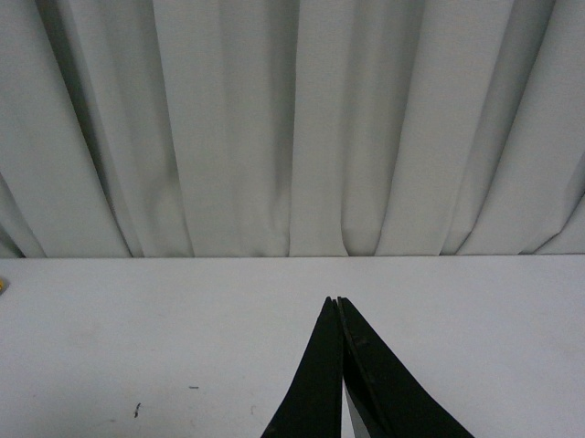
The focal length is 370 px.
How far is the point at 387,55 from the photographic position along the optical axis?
1.210ft

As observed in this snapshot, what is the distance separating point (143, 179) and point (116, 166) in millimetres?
34

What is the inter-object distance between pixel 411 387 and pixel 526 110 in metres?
0.424

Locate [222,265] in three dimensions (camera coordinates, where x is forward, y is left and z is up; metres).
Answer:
(0.529, 0.102, -0.061)

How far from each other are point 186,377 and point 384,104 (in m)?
0.359

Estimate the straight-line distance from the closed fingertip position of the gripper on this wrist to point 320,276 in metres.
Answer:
0.413

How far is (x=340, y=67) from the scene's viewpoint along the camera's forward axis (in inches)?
14.07

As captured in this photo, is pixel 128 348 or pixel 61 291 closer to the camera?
pixel 128 348

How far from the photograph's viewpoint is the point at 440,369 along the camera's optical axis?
0.383 m

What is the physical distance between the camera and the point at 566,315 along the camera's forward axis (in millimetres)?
446

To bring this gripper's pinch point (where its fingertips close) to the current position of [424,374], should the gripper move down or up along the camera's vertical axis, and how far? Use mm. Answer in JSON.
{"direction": "down", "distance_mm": 136}

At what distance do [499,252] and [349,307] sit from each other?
1.735ft

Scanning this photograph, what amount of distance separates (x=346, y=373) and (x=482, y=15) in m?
0.374

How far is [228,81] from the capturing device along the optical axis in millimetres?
374

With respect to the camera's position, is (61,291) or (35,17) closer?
(35,17)

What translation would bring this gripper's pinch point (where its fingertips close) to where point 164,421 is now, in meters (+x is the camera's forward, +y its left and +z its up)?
(0.235, 0.127, -0.162)

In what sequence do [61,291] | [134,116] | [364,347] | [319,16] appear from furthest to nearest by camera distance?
[61,291] > [134,116] > [319,16] > [364,347]

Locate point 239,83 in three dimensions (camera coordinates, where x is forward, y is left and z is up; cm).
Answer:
(37.7, 5.6, 14.6)

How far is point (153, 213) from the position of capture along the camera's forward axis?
0.489 meters

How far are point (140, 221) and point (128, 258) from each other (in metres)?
0.085

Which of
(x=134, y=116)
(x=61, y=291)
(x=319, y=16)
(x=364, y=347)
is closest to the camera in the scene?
(x=364, y=347)

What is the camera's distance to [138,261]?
53.5 cm

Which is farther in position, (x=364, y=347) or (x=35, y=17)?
(x=35, y=17)

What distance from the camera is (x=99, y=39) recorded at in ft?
1.145

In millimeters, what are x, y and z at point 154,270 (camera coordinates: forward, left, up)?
(519, 197, -68)

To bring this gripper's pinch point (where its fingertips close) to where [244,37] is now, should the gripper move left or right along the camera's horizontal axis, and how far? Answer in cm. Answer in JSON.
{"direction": "left", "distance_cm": 5.5}

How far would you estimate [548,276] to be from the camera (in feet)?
1.659
